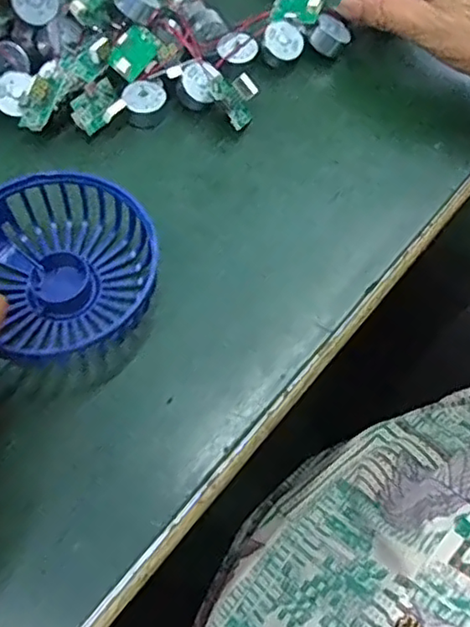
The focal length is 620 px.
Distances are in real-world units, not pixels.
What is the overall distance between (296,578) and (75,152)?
26.8 centimetres

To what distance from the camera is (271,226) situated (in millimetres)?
313

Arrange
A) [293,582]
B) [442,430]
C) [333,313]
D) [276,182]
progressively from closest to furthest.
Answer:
[333,313] < [276,182] < [293,582] < [442,430]

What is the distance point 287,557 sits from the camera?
1.272 feet

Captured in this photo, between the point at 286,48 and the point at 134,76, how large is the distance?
90 millimetres

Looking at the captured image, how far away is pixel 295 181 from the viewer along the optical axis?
0.33 metres

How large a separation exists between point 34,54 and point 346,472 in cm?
32.0

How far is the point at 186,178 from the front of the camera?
0.32 m

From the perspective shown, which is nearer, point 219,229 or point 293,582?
point 219,229

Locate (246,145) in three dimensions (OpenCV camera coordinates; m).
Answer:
(0.006, -0.093, 0.335)

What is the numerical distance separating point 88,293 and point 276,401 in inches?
3.92

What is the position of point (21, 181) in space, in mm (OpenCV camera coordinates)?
(-99, -61, 281)

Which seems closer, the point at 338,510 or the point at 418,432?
the point at 338,510

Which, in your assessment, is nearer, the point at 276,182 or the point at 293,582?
the point at 276,182

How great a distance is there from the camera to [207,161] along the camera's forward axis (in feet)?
1.08

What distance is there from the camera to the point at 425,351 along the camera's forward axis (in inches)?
25.12

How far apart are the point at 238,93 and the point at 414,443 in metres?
0.25

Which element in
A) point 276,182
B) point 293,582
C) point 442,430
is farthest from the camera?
point 442,430

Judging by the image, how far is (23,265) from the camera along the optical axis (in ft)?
0.97

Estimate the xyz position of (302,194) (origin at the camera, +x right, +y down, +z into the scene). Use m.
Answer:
(0.036, -0.063, 0.323)

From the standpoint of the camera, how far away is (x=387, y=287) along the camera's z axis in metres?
0.30

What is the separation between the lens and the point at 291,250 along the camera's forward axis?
1.014 feet

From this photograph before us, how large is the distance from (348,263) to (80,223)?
0.13 m
